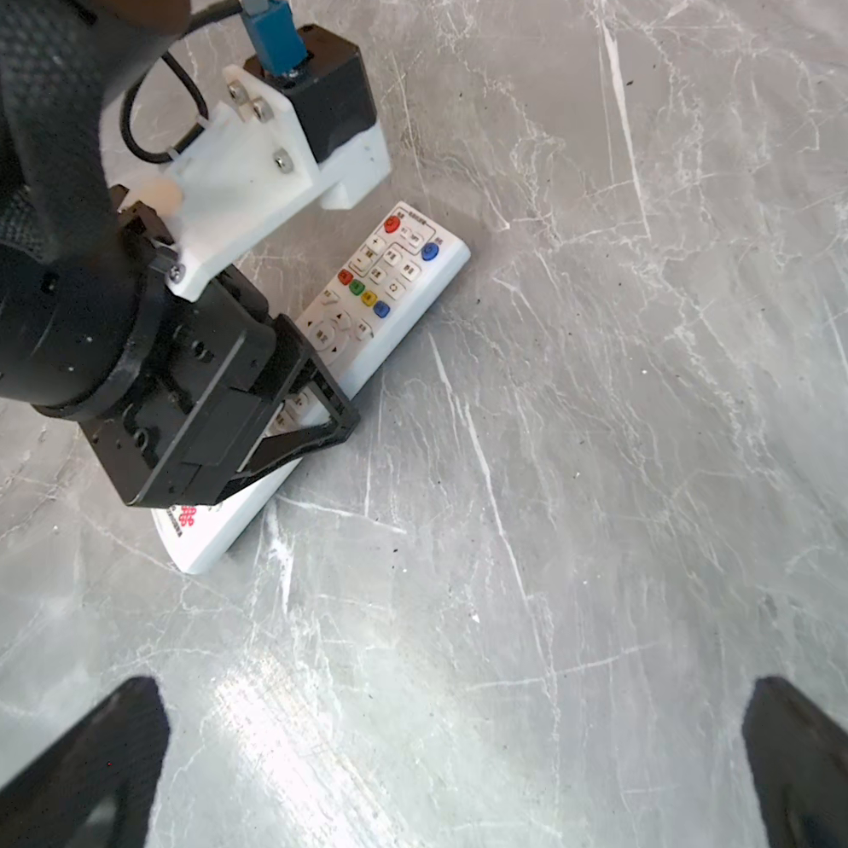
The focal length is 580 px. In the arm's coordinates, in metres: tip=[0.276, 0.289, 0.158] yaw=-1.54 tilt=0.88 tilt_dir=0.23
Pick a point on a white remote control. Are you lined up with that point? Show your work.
White remote control: pixel (410, 258)
Where the gripper would land if lowered vertically: (546, 661)
Error right in the image ≈ -0.051 m
Error up in the image ≈ 0.166 m
Image right, in the arm's axes = (cos(yaw), sin(yaw)) = (cos(-1.54), sin(-1.54)) = (0.031, -1.000)
Image up, in the arm's axes = (-sin(yaw), cos(yaw)) = (1.000, 0.031)
Move = error right × image right + error up × image up = -0.051 × (0.031, -1.000) + 0.166 × (1.000, 0.031) = (0.164, 0.056) m
Goal = tip + move = (0.276, 0.289) + (0.164, 0.056) = (0.440, 0.345) m
Length of the move = √(0.164² + 0.056²) = 0.173 m
Lined up (within 0.02 m)? 0.173 ≥ 0.02, so no
